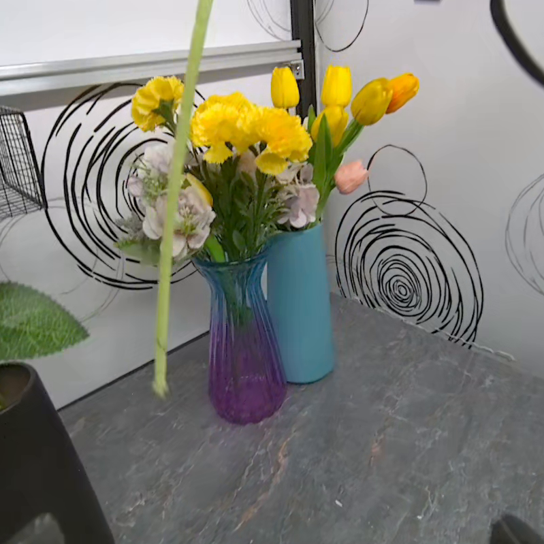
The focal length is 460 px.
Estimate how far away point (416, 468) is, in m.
0.518
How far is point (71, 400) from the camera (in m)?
0.708
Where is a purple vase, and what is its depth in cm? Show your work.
Location: (248, 387)
Endpoints: (234, 262), (250, 423)
Size in the image = sqrt((250 - 234)^2 + (423 - 262)^2) = 162 px
Actual size ≈ 20.9 cm
Distance from the camera = focal length * actual size / size in the image = 460 * 20.9 / 162 = 59.3 cm
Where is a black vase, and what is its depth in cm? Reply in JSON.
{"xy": [20, 475], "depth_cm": 33.7}
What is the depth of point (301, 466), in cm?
53.4
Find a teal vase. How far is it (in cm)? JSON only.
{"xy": [297, 251], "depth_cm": 58.3}
